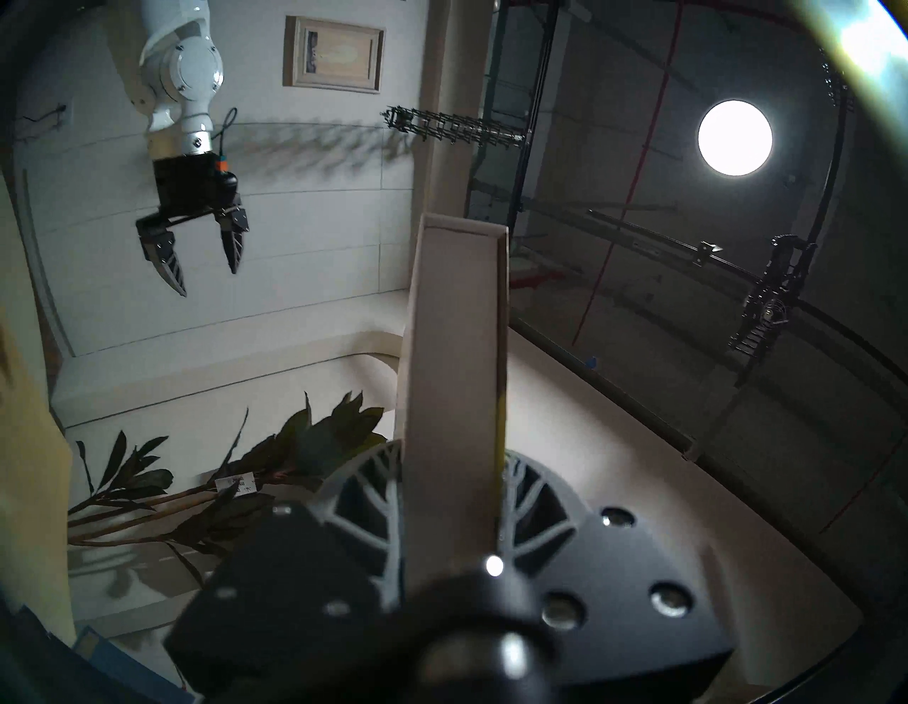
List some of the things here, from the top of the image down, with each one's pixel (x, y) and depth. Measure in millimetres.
framed picture: [318, 53], 1662 mm
round ceiling light: [735, 138], 1414 mm
green leafy plant: [304, 452], 1173 mm

